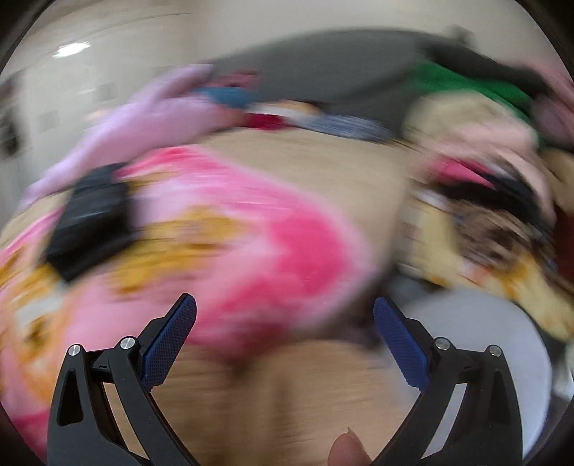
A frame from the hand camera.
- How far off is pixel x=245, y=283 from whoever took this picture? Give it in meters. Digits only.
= 0.24
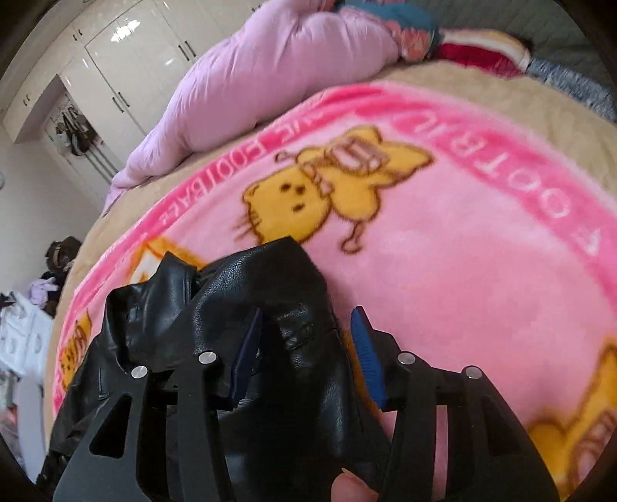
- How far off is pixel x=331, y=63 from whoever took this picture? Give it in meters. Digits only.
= 0.43
